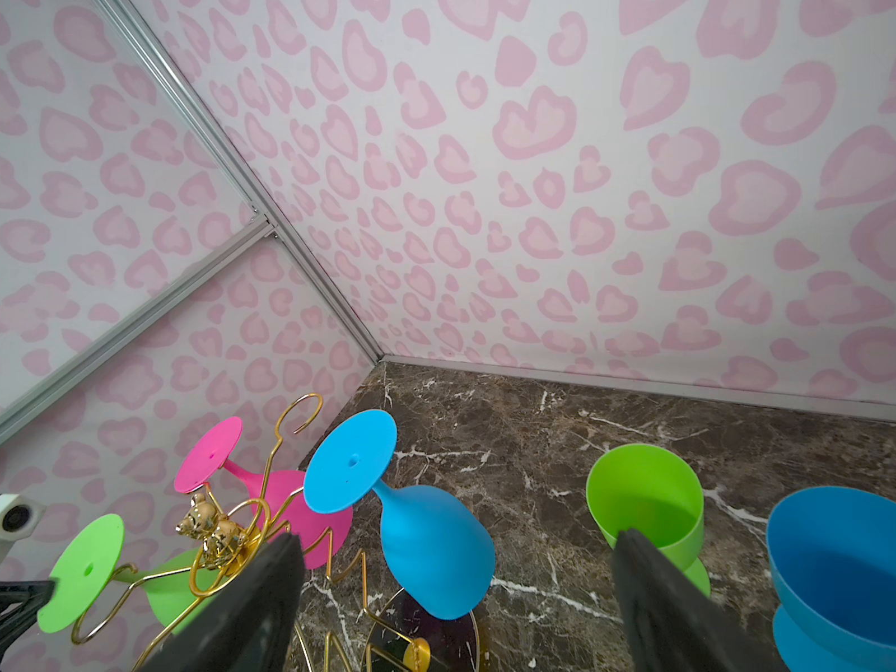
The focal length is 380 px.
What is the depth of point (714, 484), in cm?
42.5
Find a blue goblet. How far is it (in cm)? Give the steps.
Location: (437, 542)
Endpoints: (326, 437), (484, 595)
Size in pixels = √((484 - 326)² + (595 - 437)²) = 223 px
Physical size ≈ 17.9 cm
Depth = focal length × physical size / size in pixels = 380 × 17.9 / 223 = 30.5 cm
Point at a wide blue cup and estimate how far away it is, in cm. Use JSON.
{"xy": [878, 589], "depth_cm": 25.2}
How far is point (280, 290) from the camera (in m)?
0.835
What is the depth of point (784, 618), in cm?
32.6
